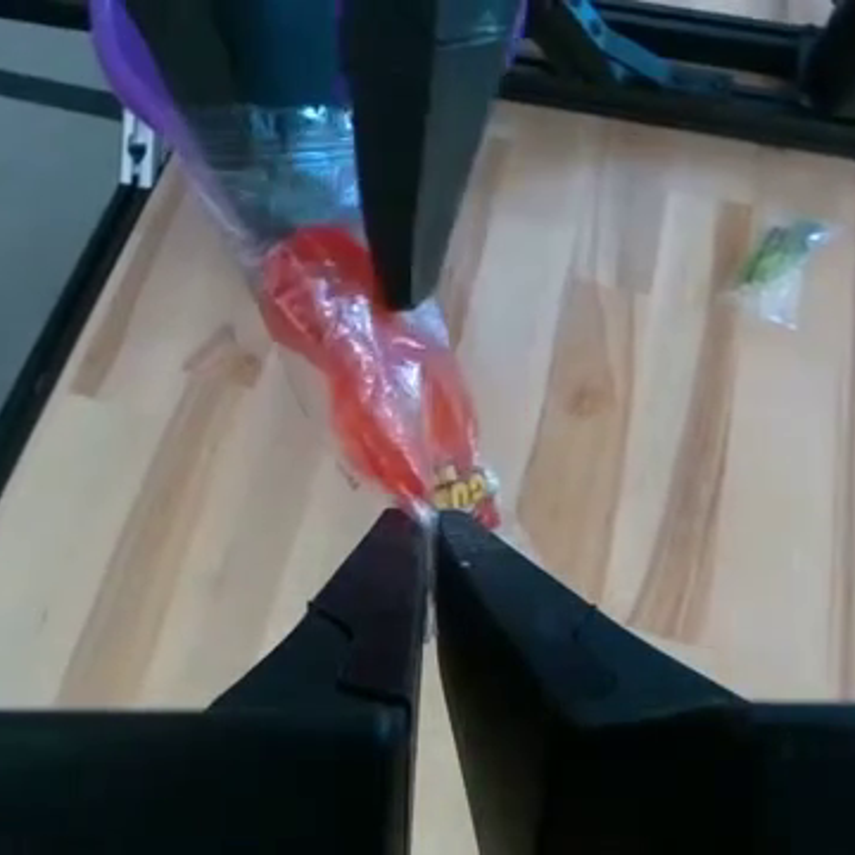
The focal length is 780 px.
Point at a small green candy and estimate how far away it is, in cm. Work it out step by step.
Position in the image: (775, 250)
Endpoints: (750, 254), (803, 275)
Size in the image = sqrt((803 - 750)**2 + (275 - 254)**2) = 57 px
Real size ~ 2.7 cm
Distance = focal length * real size / size in the image = 780 * 2.7 / 57 = 36.9 cm
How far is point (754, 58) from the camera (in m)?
0.43
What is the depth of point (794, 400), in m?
0.36
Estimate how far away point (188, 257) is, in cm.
40.9
